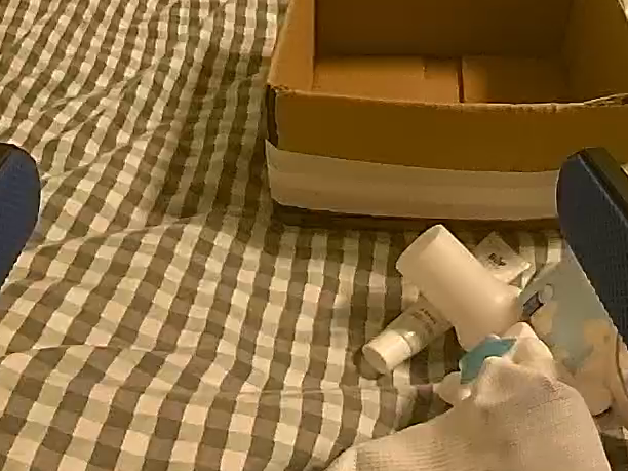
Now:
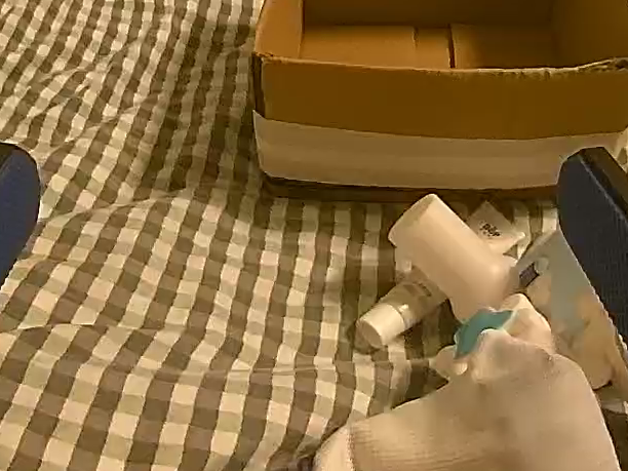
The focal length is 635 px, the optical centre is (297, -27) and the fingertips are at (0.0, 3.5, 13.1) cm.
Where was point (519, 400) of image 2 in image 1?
[521, 423]
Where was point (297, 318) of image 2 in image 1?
[305, 343]
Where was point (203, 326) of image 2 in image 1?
[214, 349]
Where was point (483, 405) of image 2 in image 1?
[487, 428]
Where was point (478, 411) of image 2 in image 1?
[482, 434]
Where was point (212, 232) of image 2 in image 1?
[224, 258]
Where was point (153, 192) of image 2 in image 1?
[166, 218]
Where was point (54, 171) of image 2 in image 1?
[68, 195]
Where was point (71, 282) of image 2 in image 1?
[85, 304]
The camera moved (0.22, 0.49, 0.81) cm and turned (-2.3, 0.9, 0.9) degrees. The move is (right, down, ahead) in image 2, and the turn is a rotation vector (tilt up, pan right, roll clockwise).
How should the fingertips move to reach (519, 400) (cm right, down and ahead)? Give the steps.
In image 1: (521, 423)
Lens distortion: too large to triangulate
Depth ≈ 15.3 cm
Right of the camera ≈ 6.8 cm
Down from the camera ≈ 13.1 cm
Offset = (right, down, depth) − fingertips = (6.8, 13.1, 15.3) − (0.0, 3.5, 13.1) = (6.8, 9.6, 2.2) cm
Between the fingers? no
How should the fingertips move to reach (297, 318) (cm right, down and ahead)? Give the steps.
In image 1: (305, 343)
Lens distortion: too large to triangulate
Depth ≈ 28.8 cm
Right of the camera ≈ 0.0 cm
Down from the camera ≈ 17.6 cm
Offset = (right, down, depth) − fingertips = (0.0, 17.6, 28.8) − (0.0, 3.5, 13.1) = (0.0, 14.1, 15.7) cm
Between the fingers? no
